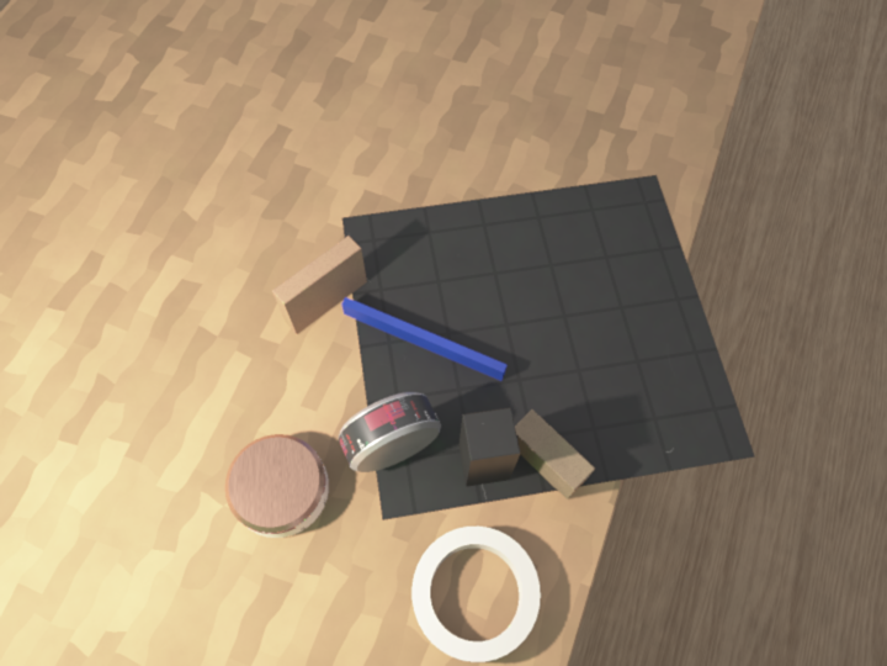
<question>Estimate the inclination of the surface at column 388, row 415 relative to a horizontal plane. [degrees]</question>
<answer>3°.</answer>
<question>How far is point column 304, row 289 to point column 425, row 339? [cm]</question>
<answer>12cm.</answer>
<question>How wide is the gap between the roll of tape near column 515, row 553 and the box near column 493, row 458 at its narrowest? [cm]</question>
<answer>4cm.</answer>
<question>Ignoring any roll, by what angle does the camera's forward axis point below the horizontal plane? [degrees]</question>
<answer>66°.</answer>
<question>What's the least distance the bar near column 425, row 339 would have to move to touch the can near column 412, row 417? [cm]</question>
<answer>6cm.</answer>
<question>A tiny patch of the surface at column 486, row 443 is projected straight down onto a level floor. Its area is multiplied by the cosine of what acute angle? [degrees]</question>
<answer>0°.</answer>
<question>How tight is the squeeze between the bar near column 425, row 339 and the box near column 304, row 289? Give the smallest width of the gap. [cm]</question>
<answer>1cm.</answer>
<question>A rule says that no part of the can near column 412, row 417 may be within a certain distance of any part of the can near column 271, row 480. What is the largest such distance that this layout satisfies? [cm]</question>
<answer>2cm.</answer>
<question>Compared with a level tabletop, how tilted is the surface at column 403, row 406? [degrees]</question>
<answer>23°.</answer>
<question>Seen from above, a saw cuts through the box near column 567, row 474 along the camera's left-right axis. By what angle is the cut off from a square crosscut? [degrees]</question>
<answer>46°.</answer>
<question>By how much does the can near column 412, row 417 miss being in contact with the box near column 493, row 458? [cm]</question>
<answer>2cm.</answer>
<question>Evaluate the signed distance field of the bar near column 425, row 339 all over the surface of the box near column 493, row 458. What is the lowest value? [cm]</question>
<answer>6cm.</answer>
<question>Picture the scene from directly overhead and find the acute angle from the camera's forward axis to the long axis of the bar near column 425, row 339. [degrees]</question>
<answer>67°.</answer>
